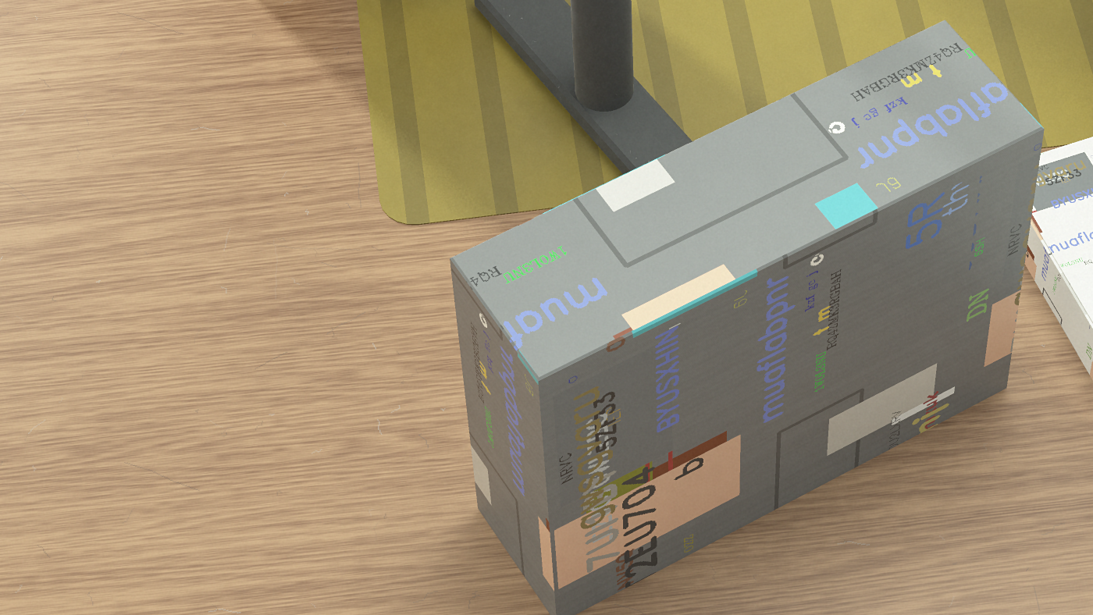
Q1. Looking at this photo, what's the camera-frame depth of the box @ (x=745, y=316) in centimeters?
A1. 101.5 cm

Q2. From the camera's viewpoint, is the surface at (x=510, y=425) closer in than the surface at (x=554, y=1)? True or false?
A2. true

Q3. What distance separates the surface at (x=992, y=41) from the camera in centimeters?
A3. 126.4 cm

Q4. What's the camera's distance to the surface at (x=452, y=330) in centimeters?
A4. 118.6 cm

